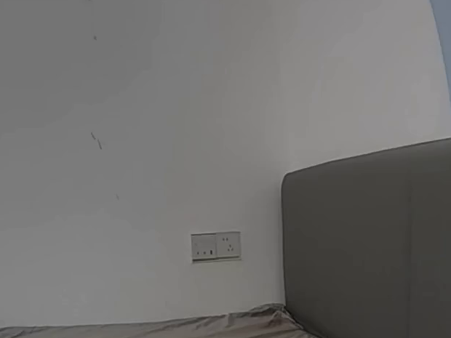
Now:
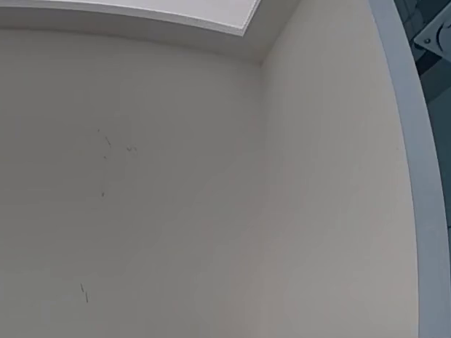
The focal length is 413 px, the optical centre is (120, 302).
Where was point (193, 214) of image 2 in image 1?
[196, 41]
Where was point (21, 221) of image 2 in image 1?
[16, 83]
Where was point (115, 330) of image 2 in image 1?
[135, 172]
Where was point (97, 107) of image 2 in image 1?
out of view
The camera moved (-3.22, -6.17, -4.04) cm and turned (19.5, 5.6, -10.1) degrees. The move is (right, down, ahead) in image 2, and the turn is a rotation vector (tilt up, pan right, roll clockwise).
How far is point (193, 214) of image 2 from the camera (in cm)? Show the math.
In image 1: (196, 41)
Lens distortion: too large to triangulate
Depth ≈ 157.5 cm
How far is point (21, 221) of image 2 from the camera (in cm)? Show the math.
In image 1: (16, 83)
Lens distortion: too large to triangulate
Depth ≈ 151.6 cm
